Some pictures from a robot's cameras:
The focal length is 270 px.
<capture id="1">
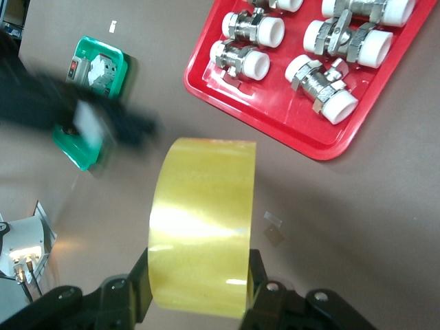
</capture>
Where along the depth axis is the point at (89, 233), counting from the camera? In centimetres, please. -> 72.1
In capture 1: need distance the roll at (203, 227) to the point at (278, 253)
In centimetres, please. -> 32.0
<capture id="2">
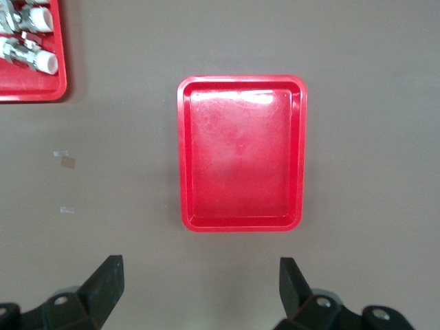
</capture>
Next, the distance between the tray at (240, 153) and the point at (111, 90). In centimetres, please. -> 30.8
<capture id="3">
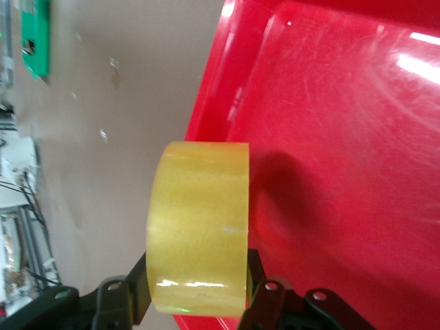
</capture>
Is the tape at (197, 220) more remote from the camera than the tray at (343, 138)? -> Nope
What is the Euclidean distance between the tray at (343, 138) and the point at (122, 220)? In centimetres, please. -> 38.7
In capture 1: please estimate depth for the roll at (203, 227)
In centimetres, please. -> 12.2
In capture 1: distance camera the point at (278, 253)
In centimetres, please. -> 40.8
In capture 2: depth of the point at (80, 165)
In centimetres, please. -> 59.3
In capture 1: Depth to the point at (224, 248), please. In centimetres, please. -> 11.9
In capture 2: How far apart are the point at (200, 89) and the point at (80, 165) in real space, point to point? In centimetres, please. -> 31.8
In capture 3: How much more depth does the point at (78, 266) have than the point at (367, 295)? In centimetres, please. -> 52.2
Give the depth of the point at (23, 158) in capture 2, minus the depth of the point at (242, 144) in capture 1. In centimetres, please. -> 43.5
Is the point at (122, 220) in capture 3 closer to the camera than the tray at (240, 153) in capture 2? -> Yep
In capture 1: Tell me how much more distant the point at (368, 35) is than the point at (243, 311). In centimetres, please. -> 18.7
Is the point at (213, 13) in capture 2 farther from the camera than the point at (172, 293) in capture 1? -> Yep
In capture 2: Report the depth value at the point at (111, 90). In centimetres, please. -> 56.5
